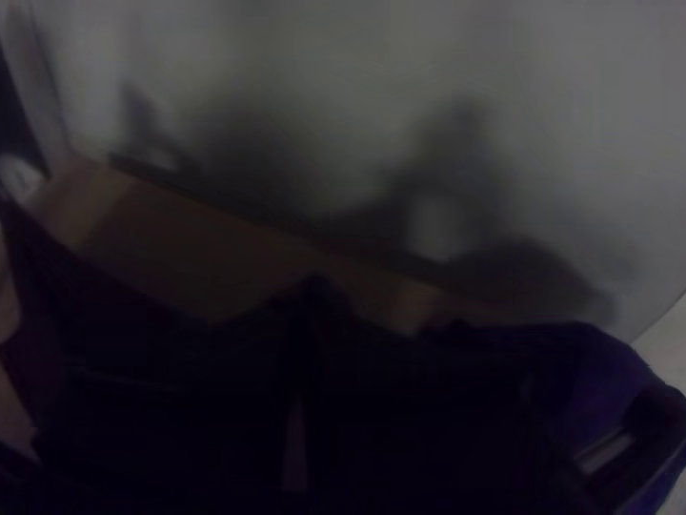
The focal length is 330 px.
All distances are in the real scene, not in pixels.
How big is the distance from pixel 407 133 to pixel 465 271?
0.300m

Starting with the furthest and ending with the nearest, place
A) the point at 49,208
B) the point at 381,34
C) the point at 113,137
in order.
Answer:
the point at 113,137, the point at 49,208, the point at 381,34

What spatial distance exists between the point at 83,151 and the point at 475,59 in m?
1.227

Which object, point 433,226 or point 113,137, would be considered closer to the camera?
point 433,226

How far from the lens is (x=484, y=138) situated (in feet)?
1.352

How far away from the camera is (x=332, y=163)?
1.782 ft

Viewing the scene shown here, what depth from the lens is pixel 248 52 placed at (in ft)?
1.404

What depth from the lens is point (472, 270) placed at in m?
0.605

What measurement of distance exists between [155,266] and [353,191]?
0.362m

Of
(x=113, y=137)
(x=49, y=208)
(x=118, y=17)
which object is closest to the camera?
(x=118, y=17)

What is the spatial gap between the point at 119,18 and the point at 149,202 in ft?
1.358

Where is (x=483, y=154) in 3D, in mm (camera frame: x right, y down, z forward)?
(209, -142, 431)

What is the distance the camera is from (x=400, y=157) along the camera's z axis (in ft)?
1.601

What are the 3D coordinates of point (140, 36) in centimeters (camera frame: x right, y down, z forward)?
(-39.3, -43.3, 44.5)

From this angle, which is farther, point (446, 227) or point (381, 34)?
point (446, 227)

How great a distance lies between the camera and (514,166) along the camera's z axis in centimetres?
42.4

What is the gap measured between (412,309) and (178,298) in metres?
0.341

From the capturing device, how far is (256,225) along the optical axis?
54.0 cm

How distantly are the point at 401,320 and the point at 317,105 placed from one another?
34.6 cm

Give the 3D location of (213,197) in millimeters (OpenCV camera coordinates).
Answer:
(-306, -139, 726)

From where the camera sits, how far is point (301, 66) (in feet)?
1.384

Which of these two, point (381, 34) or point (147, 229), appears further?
point (147, 229)

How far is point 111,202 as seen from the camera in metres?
0.533
